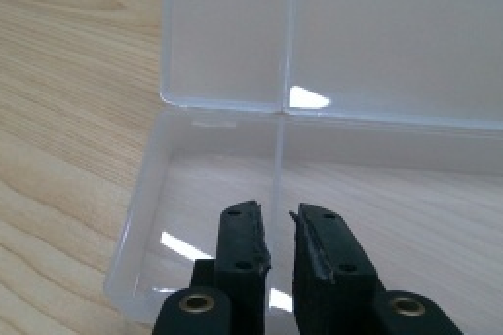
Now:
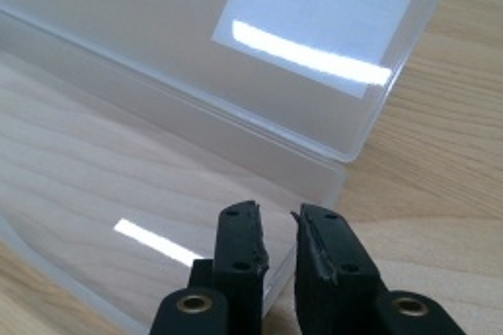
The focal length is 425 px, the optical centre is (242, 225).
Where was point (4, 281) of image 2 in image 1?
out of view
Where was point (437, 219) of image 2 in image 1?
out of view
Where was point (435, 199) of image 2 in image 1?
out of view
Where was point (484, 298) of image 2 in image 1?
out of view
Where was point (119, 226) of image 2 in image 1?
out of view
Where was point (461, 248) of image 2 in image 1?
out of view
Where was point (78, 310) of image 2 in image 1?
out of view
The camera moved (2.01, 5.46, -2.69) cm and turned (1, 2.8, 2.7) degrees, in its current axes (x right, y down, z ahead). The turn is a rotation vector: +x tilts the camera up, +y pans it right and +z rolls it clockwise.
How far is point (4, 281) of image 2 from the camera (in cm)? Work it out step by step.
Match in image 1: out of view, so can't triangulate
Depth by eye: about 12.5 cm
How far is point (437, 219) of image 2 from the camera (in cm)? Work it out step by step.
Match in image 1: out of view, so can't triangulate
Depth by eye: about 13.8 cm
